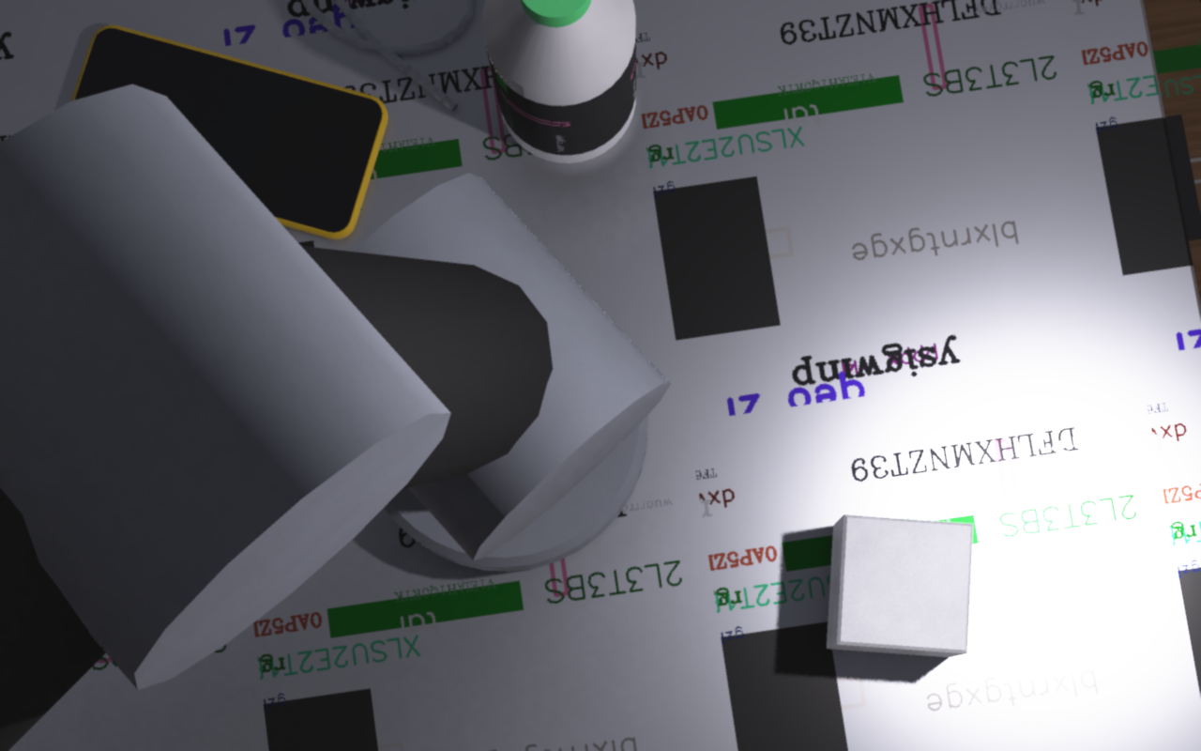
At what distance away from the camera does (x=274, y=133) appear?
105.8 centimetres

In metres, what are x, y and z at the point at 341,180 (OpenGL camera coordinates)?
(-0.122, 0.091, -1.054)

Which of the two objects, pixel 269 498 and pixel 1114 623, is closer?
pixel 269 498

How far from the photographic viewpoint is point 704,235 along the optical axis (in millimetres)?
1055

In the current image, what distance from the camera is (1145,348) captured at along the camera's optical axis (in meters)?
1.044

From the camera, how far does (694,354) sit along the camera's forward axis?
1047 millimetres

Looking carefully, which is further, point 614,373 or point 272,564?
point 614,373

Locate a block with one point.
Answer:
(900, 586)

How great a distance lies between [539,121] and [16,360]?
1.668 feet

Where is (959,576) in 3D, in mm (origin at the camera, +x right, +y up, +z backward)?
(155, -87, -973)

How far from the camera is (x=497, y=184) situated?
106.1 cm

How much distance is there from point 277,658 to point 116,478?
0.536 meters

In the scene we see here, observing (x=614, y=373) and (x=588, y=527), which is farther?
(x=588, y=527)

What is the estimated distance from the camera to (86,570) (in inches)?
20.26

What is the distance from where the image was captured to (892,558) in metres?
0.974

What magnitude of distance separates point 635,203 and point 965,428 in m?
0.186

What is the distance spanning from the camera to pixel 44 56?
3.523 ft

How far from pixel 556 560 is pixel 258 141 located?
0.242m
